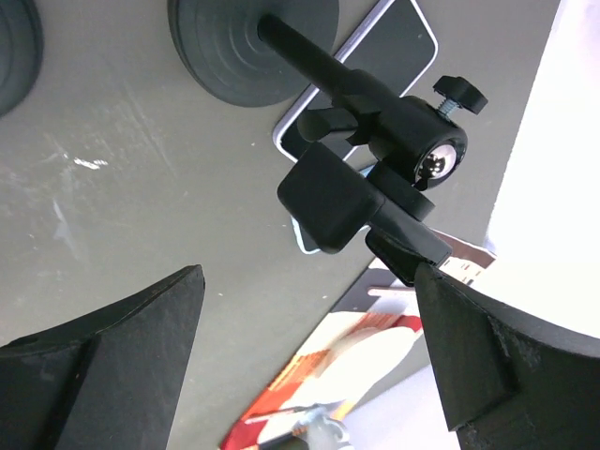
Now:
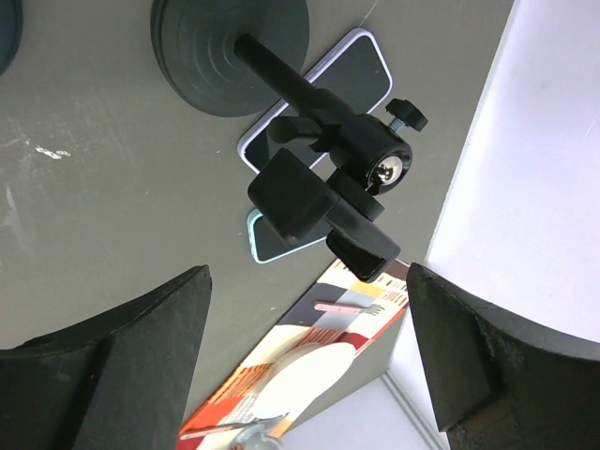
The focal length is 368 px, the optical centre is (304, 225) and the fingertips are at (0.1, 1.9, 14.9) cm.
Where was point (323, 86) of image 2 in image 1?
[358, 65]
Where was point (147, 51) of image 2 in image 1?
[169, 47]
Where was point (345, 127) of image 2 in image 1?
[385, 114]
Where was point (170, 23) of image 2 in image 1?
[187, 16]
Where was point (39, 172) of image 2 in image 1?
[81, 184]
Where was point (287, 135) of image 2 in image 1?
[318, 132]
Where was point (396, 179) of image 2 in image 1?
[448, 171]
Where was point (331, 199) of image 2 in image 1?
[374, 201]
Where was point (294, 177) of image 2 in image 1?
[329, 182]
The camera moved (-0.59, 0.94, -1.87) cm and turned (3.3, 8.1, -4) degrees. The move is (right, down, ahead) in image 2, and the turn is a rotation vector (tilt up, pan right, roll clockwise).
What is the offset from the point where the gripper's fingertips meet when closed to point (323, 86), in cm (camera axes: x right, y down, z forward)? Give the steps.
In image 1: (358, 65)
Lens distortion: small
Without the rotation = (358, 65) rotated by (-3.3, -8.1, 4) degrees = (315, 94)
Disparity in x = 315 - 323 = -8 px, too small to triangulate
Depth by eye ≈ 31.2 cm
Right of the camera = (x - centre x) * depth / focal length = (323 - 304) * 31.2 / 368 = 1.6 cm
Down from the camera = (y - centre y) * depth / focal length = (86 - 225) * 31.2 / 368 = -11.8 cm
Offset = (right, down, depth) - fingertips = (1.6, -11.8, 31.2) - (0.1, 1.9, 14.9) = (1.5, -13.7, 16.3) cm
Would closing now pinch that exact spot? no
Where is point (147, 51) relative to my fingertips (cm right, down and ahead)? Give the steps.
In image 1: (169, 47)
Lens distortion: small
Without the rotation = (169, 47) rotated by (-3.3, -8.1, 4) degrees = (124, 51)
Disparity in x = 124 - 147 = -23 px
Pixels from centre = 124 - 304 = -180 px
Depth = (focal length * move right - pixels from centre * move ahead) / disparity = (368 * (-0.59) - (-180) * (-1.87)) / (-23) = (-217.12 - 336.6) / (-23) = -553.72 / (-23) = 24.1 cm
Right of the camera ≈ -10.4 cm
Down from the camera ≈ -11.6 cm
Offset = (right, down, depth) - fingertips = (-10.4, -11.6, 24.1) - (0.1, 1.9, 14.9) = (-10.5, -13.5, 9.2) cm
Would closing now pinch that exact spot? no
